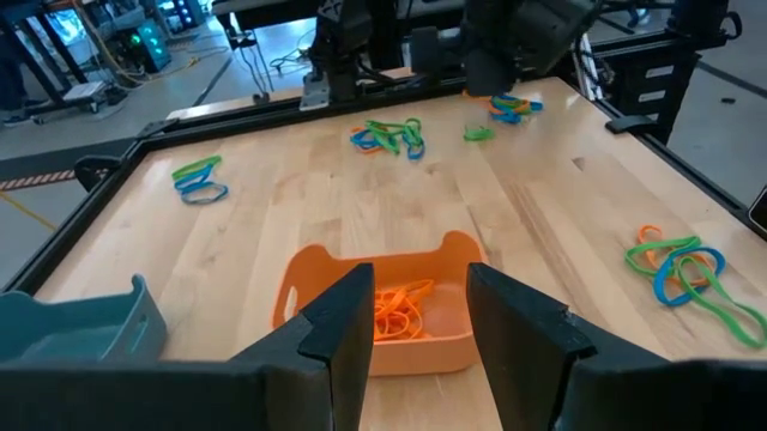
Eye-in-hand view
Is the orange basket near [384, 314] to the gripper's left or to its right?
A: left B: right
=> A: left
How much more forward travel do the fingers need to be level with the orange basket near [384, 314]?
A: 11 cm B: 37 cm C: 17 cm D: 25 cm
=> C: 17 cm
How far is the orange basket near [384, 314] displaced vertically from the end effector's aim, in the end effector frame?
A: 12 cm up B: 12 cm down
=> B: 12 cm down
